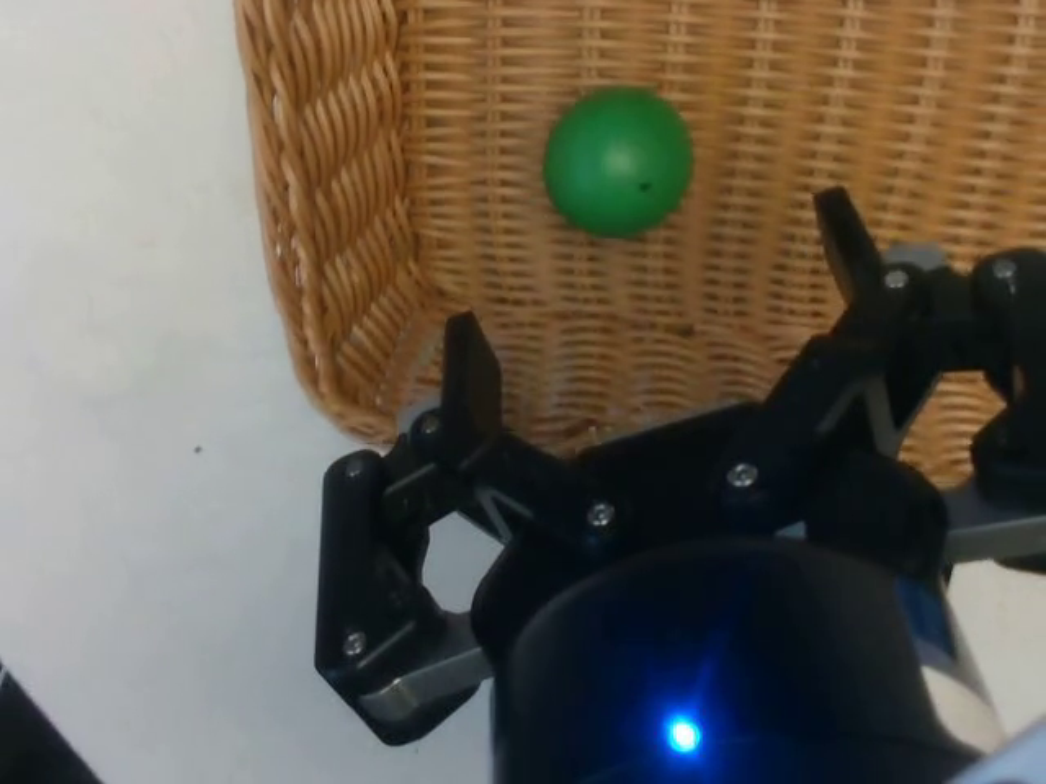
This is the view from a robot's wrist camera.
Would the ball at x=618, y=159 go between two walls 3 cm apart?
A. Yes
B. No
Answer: B.
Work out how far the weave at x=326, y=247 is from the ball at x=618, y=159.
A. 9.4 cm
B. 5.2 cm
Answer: A.
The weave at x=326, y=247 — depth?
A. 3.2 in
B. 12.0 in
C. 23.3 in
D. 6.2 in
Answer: B.
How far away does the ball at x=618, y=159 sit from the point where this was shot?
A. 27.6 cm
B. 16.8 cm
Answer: A.
